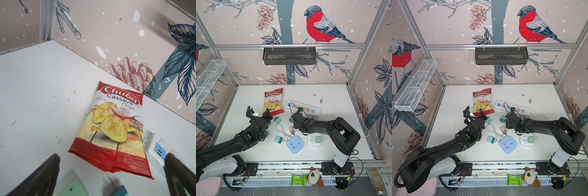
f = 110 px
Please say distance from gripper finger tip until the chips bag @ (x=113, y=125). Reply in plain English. The gap is 18.2 cm.
